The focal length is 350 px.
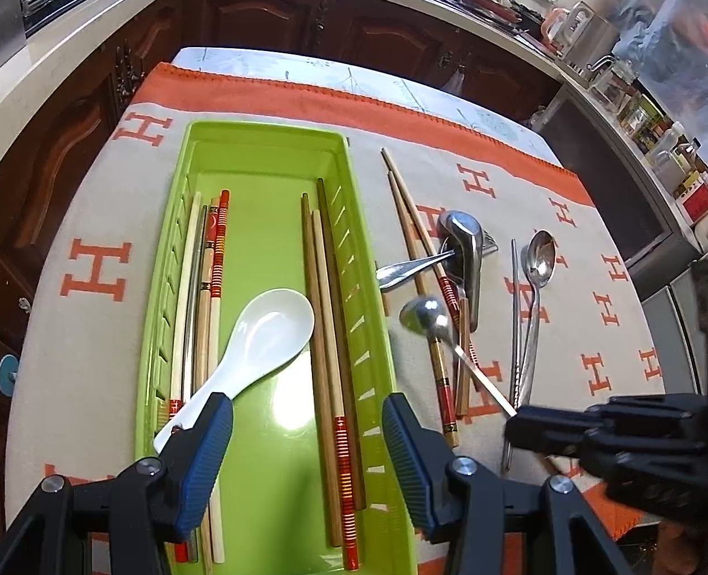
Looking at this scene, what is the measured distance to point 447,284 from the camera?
0.859 feet

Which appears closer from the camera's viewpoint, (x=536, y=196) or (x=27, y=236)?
(x=27, y=236)

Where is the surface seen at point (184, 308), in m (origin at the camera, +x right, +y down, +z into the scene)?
(-0.097, 0.011, 0.181)

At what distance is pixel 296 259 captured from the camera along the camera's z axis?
0.758 ft

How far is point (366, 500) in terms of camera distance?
16.1cm

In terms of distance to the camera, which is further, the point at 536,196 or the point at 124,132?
the point at 536,196

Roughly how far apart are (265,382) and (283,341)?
0.084ft

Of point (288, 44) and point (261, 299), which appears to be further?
point (288, 44)

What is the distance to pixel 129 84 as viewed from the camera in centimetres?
36.9

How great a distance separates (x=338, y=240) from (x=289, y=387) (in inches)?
4.00

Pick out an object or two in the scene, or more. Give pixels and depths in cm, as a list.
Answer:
- white spoon [256,339]: 18.6 cm
- big tray [377,311]: 17.8 cm

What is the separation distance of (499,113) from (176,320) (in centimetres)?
114.7

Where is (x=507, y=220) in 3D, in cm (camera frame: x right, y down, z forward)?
(17.0, -7.4, 34.9)

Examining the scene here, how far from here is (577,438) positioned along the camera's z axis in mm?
126

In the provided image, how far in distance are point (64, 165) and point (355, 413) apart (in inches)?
14.76

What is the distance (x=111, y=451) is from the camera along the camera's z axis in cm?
13.2

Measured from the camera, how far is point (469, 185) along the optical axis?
1.165 ft

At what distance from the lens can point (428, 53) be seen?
2.544 feet
